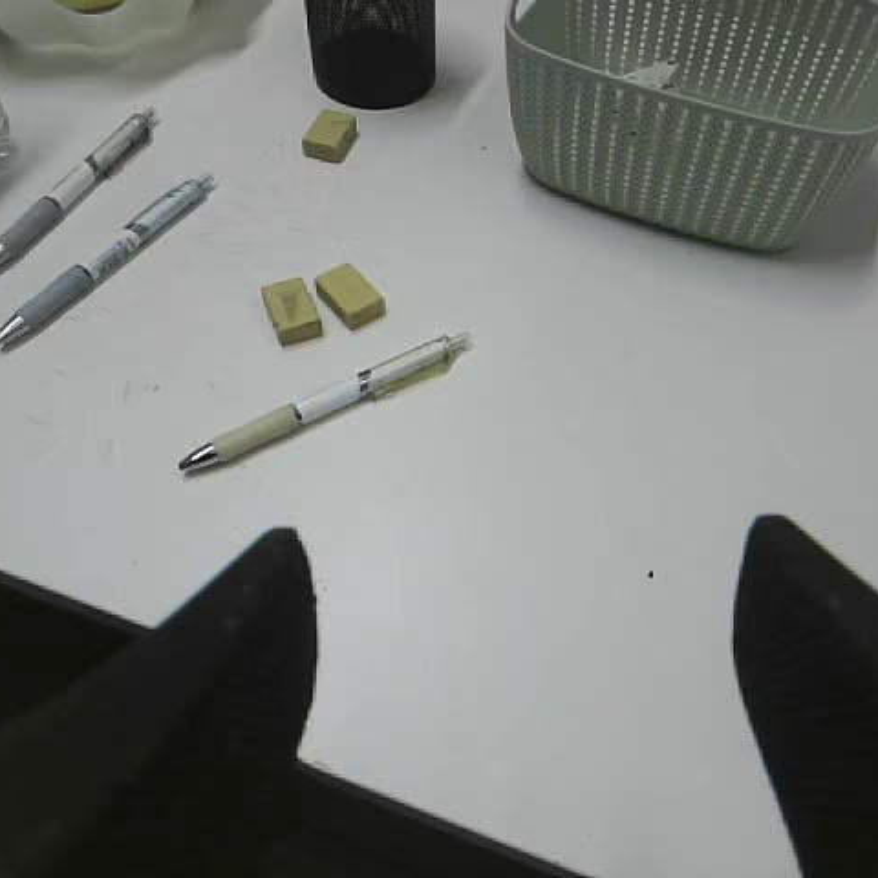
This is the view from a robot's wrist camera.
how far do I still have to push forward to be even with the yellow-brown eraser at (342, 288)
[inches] About 13.4 inches, forward only.
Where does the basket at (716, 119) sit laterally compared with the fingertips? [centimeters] From here, 9.7 centimeters to the right.
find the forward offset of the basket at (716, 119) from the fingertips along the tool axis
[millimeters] 354 millimeters along the approach axis.
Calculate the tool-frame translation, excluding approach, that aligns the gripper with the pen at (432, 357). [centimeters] The alignment correction needed for the pen at (432, 357) in the end effector's frame is 4.3 centimeters to the left and 8.7 centimeters down.
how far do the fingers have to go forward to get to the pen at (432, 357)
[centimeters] 31.0 centimeters or so.
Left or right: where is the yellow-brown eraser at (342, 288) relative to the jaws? Should be left.
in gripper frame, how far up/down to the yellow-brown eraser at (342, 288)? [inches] The gripper's vertical error to the yellow-brown eraser at (342, 288), expressed in its own frame, is 2.4 inches down.
